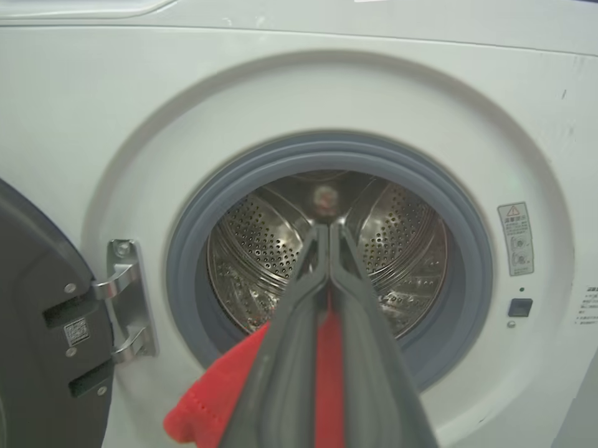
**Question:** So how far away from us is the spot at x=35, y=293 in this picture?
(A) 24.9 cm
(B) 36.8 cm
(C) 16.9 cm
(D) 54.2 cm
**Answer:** A

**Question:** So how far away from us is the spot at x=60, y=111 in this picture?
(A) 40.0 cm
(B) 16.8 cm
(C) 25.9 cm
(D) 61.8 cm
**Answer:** C

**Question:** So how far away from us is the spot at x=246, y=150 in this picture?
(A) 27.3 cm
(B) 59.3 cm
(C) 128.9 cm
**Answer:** A

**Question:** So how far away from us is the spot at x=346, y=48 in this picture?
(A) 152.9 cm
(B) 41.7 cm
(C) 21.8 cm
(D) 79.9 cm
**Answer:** C

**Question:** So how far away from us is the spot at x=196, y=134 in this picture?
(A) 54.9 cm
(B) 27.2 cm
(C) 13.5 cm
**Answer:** B

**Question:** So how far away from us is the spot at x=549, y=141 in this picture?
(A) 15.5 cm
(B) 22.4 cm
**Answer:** B

